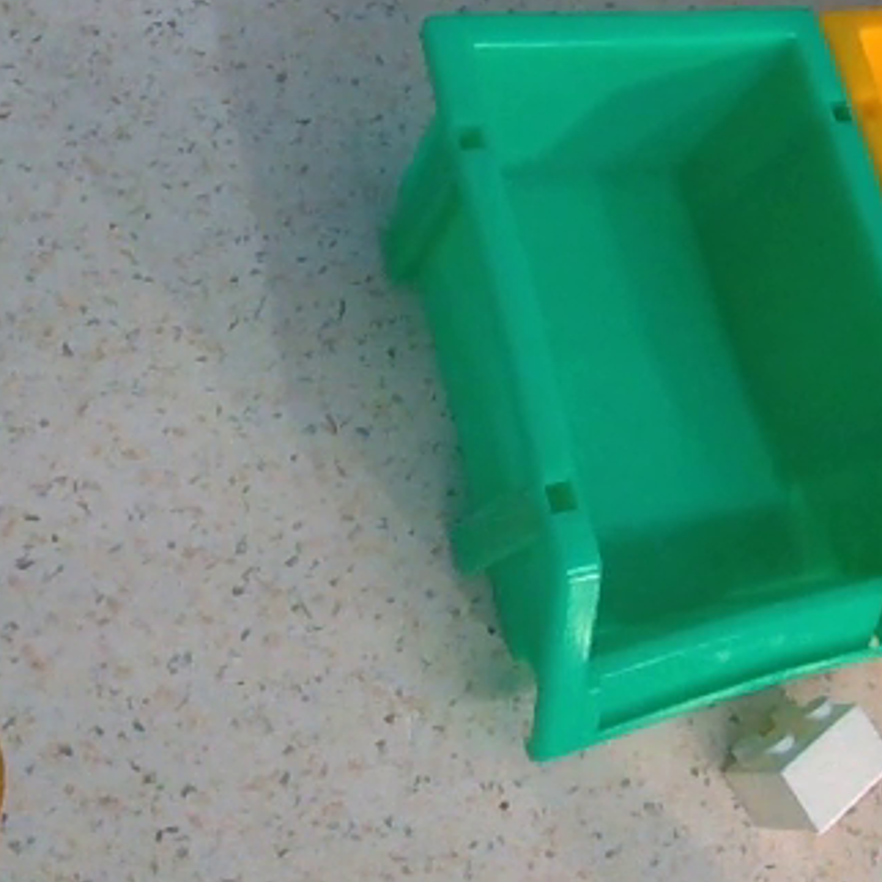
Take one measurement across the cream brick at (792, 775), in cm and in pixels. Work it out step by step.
Physical size ≈ 4.2 cm
Endpoints: (748, 813), (863, 716)
Size in pixels = sqrt((863 - 748)^2 + (813 - 716)^2) = 150 px
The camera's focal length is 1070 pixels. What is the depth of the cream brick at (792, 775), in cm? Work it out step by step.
Distance from the camera = focal length * physical size / size in pixels = 1070 * 4.2 / 150 = 30.0 cm
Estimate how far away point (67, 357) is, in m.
0.29
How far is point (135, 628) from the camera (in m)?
0.27
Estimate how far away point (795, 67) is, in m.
0.30
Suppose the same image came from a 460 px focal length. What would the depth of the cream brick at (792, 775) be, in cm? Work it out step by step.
Distance from the camera = focal length * physical size / size in pixels = 460 * 4.2 / 150 = 12.9 cm
